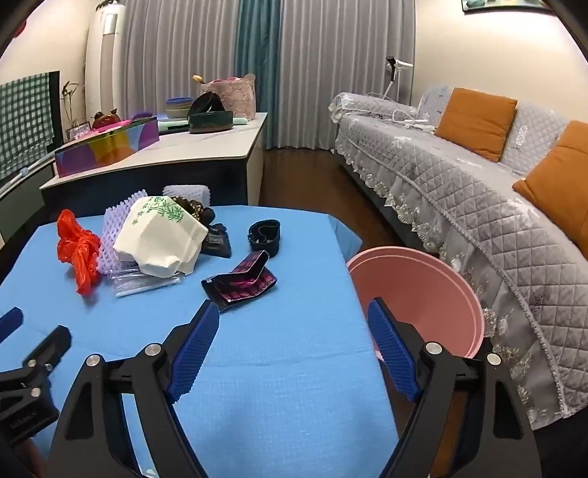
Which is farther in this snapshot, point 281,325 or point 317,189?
point 317,189

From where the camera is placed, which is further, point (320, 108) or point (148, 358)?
point (320, 108)

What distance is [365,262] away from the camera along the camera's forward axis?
0.387 metres

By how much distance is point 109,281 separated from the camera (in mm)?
243

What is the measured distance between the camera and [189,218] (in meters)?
0.271

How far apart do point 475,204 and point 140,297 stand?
0.675 meters

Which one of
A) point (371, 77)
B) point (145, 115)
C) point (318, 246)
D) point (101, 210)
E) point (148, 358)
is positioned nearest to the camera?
point (148, 358)

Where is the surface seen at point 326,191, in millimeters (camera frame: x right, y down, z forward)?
(189, -280, 1329)

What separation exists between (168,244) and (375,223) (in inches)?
37.52

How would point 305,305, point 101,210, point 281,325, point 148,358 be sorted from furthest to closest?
point 101,210 → point 305,305 → point 281,325 → point 148,358

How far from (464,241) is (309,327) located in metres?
0.485

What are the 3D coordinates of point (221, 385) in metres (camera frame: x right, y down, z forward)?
(-0.062, 0.125, 0.163)

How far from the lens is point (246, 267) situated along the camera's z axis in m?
0.246

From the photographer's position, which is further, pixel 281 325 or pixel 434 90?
pixel 434 90

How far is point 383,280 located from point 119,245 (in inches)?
17.43

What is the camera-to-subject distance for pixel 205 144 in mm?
451

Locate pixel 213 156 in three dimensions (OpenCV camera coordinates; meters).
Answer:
(-0.138, -0.141, 0.363)

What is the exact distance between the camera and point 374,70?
173.0cm

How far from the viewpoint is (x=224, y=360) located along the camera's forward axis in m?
0.184

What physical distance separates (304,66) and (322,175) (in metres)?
1.166

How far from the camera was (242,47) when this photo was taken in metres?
1.521

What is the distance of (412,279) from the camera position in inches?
15.99

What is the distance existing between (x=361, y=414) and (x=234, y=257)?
0.241 meters
